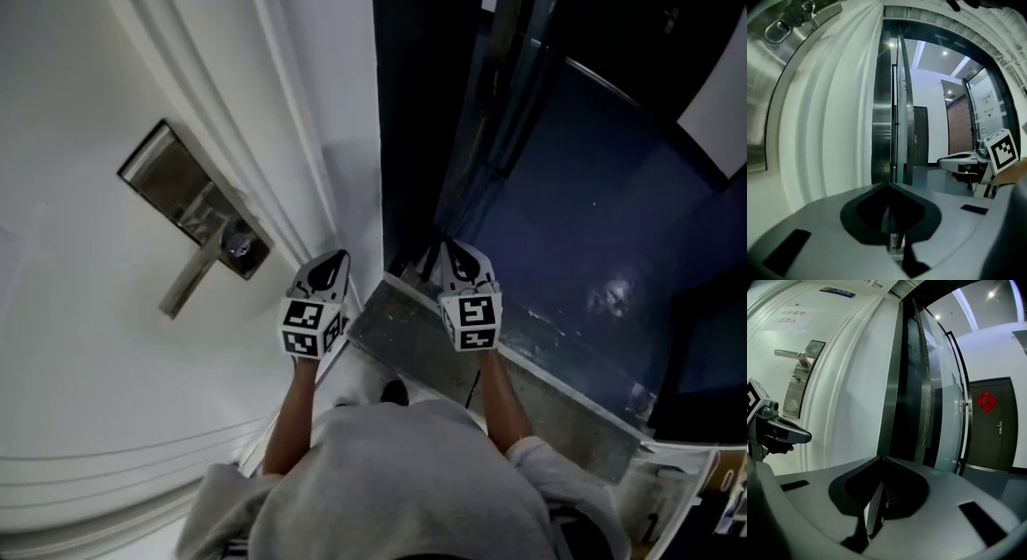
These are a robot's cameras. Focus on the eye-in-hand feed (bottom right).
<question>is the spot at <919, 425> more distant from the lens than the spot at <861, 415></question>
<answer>no</answer>
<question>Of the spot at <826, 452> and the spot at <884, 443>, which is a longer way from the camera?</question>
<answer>It would be the spot at <884, 443>.</answer>
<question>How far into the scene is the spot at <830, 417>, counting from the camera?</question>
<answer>The camera is 22 cm from the spot at <830, 417>.</answer>
